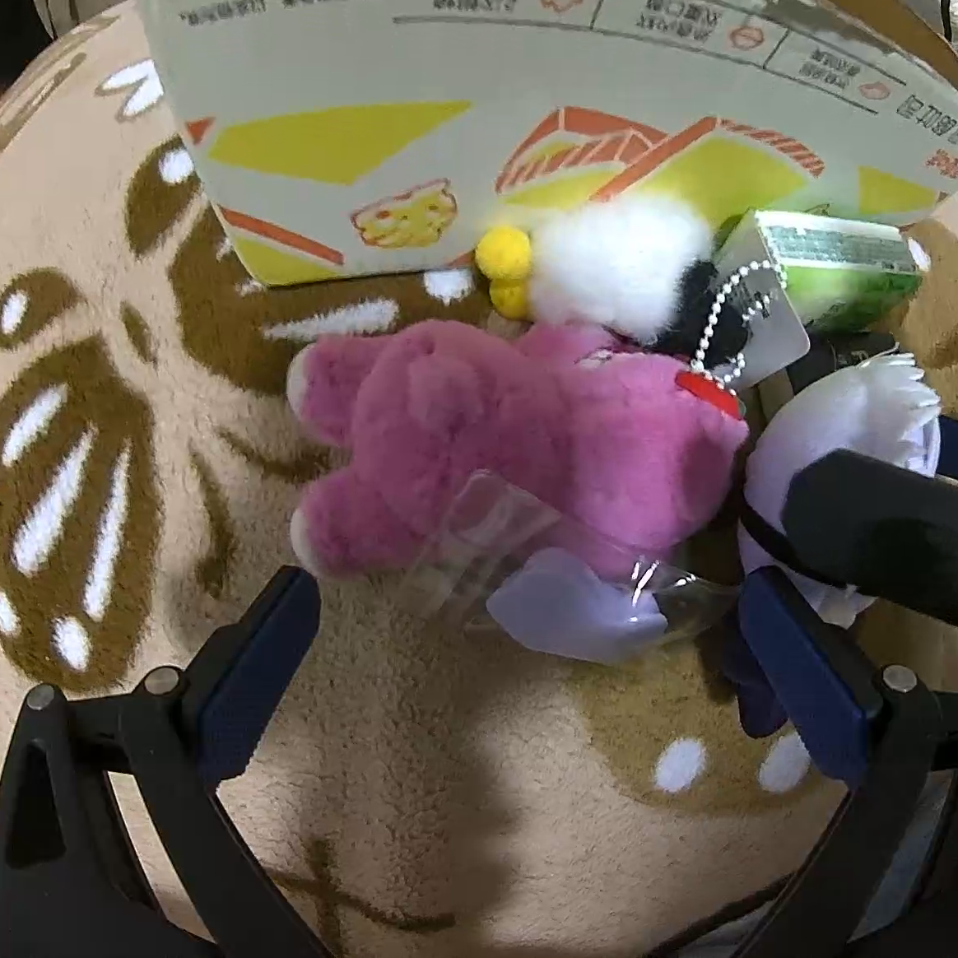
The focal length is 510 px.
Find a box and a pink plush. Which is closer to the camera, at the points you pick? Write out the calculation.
Box: pixel (383, 82), depth ≈ 7.8 cm
Pink plush: pixel (589, 425), depth ≈ 11.0 cm
Comparison: 7.8 < 11.0
Answer: box
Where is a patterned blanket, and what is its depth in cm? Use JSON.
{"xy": [95, 462], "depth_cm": 12.2}
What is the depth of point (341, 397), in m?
0.116
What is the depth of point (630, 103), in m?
0.092
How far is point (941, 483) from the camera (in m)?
0.056
